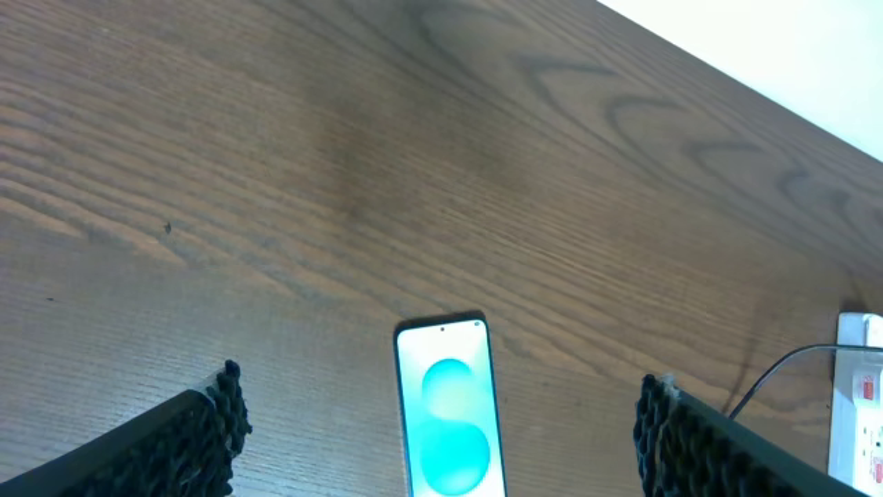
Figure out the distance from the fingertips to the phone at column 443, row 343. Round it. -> 25 centimetres
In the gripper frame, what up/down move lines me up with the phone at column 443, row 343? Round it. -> down 14 centimetres
